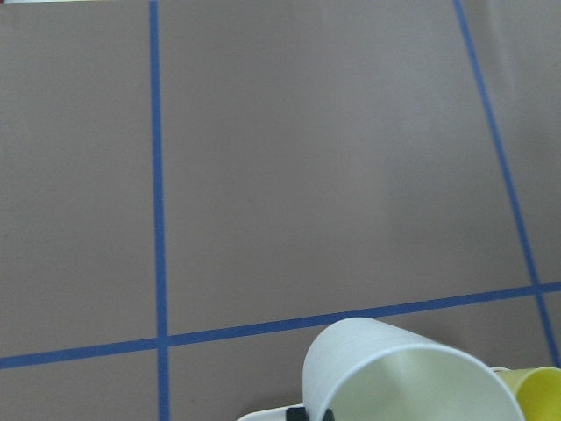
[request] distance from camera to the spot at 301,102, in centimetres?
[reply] Estimated at 48.0 centimetres.
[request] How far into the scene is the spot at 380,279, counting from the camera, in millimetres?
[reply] 430 millimetres from the camera.
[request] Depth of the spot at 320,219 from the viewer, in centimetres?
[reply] Somewhere near 44.1 centimetres.
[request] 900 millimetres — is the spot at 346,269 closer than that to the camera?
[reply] Yes.
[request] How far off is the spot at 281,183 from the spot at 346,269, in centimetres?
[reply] Straight line: 11.6 centimetres.
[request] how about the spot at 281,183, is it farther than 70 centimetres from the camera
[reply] No.
